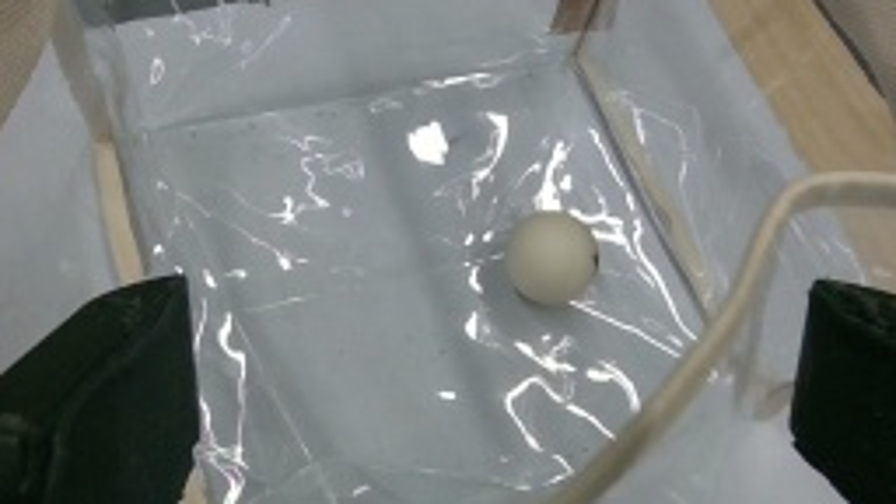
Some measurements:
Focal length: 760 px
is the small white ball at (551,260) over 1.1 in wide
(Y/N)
Y
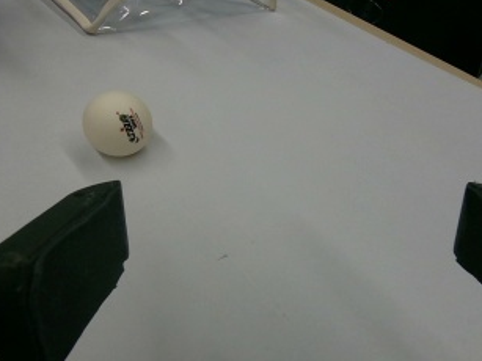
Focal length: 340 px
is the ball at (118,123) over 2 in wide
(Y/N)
N
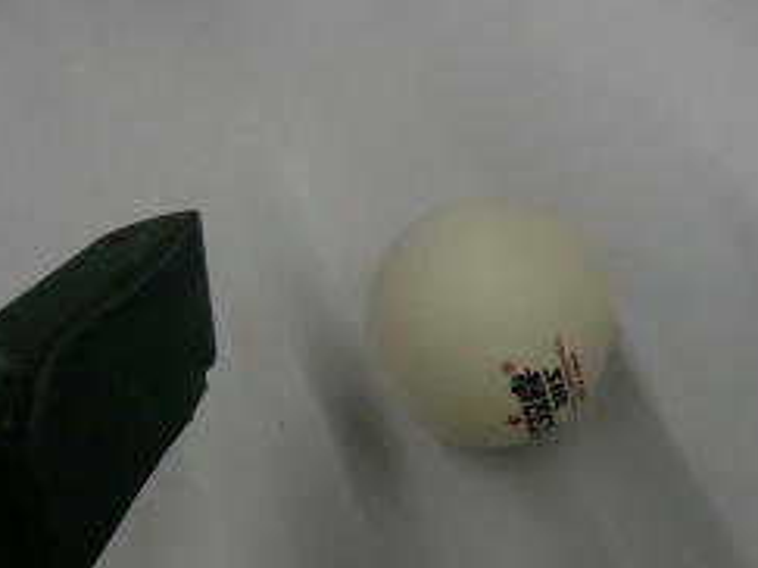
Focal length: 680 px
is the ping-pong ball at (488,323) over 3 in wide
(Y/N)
N
